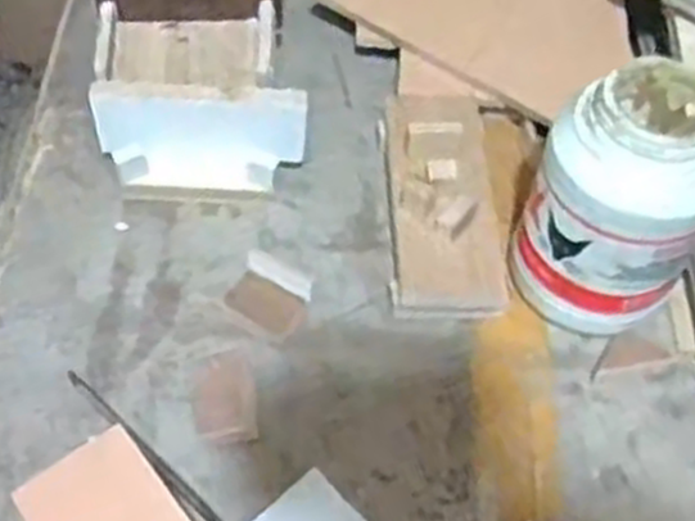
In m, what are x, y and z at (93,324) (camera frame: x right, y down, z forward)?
(-0.155, 0.039, 0.611)

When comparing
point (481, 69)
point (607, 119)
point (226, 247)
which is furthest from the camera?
point (481, 69)

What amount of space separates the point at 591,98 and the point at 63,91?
15.19 inches

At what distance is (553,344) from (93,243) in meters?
0.296

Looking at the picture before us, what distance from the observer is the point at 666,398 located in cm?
60.3

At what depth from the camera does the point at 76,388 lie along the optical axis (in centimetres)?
58.4

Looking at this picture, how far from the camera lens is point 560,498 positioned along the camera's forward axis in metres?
0.574

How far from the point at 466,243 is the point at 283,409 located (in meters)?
0.150

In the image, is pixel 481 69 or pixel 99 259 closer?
pixel 99 259

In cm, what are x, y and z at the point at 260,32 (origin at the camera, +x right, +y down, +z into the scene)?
(-6.0, -15.8, 69.2)

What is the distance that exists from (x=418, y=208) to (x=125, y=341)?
19.8cm

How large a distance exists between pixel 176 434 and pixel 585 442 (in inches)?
9.13

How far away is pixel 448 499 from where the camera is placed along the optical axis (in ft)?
1.856

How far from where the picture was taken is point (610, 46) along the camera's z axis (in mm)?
733

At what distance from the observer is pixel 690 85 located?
547 mm

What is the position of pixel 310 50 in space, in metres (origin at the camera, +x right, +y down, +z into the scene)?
(-0.028, -0.160, 0.764)

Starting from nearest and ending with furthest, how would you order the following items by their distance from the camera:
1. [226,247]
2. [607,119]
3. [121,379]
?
[607,119]
[121,379]
[226,247]

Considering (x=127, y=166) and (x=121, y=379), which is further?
(x=127, y=166)

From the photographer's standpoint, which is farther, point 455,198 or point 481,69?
point 481,69

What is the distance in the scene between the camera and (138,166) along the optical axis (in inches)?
25.86

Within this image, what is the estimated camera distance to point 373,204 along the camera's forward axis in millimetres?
685

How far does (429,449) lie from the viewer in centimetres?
58.4

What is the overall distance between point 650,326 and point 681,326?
2.4cm
